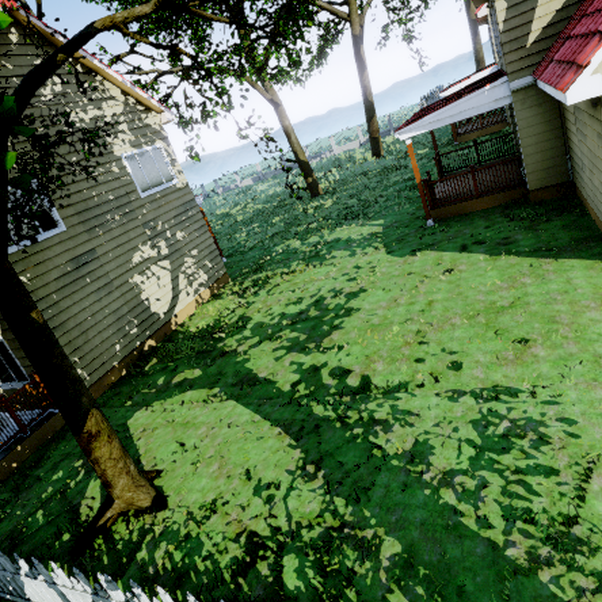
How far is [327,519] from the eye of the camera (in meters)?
5.35

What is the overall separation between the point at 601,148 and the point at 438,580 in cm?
763

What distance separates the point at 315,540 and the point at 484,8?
88.2ft

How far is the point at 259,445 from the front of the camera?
7.05 meters

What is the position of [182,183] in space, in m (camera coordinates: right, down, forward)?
(-4.24, -4.20, 15.24)

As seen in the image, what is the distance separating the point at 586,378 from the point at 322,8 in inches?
1241

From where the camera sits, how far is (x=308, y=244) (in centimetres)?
1753

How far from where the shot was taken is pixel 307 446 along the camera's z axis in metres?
6.63

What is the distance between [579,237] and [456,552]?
7.94 meters

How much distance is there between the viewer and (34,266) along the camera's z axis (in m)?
10.1

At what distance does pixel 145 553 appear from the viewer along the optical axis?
19.4ft

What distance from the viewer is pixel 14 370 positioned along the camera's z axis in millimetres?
10391

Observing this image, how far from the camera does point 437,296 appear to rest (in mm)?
9582

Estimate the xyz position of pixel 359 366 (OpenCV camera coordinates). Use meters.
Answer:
(1.09, 1.21, 8.14)

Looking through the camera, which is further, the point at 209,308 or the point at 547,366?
the point at 209,308

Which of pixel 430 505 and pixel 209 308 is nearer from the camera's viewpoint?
pixel 430 505

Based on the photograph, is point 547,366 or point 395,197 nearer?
point 547,366

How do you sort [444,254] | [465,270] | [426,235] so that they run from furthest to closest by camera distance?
[426,235] > [444,254] > [465,270]

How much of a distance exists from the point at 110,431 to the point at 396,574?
4.26 m

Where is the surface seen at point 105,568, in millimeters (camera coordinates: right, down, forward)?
(-2668, 3635, 5938)

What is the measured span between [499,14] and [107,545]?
46.4 feet

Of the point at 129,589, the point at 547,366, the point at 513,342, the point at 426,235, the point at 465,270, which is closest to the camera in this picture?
the point at 129,589

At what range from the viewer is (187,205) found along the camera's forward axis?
15.3 meters
